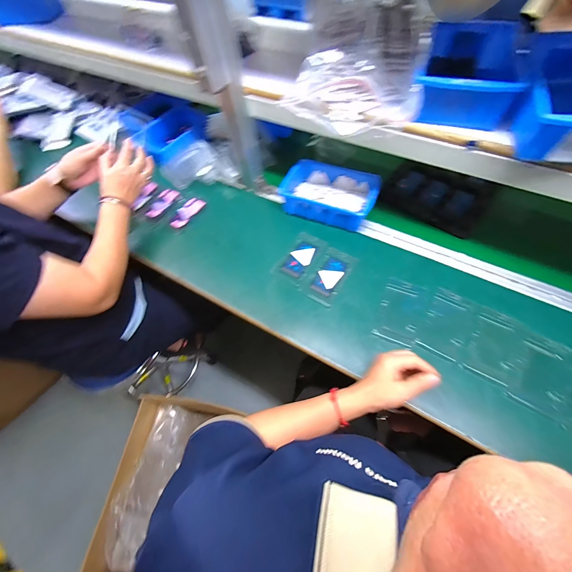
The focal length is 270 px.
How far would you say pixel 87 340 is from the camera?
609 mm

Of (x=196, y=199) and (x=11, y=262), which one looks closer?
(x=11, y=262)

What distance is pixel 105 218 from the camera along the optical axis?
562mm

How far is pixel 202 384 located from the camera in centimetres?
110.6

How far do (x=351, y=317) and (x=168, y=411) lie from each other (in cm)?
70.4

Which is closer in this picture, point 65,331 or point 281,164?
point 65,331

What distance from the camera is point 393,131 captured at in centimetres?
43.7

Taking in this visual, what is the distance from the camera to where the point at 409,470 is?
0.26 m

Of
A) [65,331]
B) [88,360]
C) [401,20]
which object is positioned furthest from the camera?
[88,360]

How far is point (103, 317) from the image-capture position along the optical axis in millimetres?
617

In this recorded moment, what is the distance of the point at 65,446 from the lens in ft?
3.63

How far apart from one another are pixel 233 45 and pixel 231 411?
2.785 ft

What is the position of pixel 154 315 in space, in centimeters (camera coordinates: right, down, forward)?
(-36.4, 8.3, 73.8)

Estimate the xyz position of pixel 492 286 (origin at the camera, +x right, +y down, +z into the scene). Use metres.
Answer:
(0.400, 0.001, 0.517)

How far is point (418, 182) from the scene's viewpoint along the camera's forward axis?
0.63m

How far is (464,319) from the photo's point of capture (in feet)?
1.60

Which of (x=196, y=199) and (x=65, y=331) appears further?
(x=196, y=199)

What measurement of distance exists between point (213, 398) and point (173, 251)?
0.72m

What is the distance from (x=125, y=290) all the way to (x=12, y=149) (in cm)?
64.4

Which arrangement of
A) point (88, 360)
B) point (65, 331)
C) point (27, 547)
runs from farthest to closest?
point (27, 547) > point (88, 360) > point (65, 331)

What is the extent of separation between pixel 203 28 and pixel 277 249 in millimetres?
380

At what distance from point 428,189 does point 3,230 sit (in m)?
0.80

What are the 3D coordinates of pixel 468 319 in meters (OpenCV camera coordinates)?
(0.332, 0.062, 0.486)
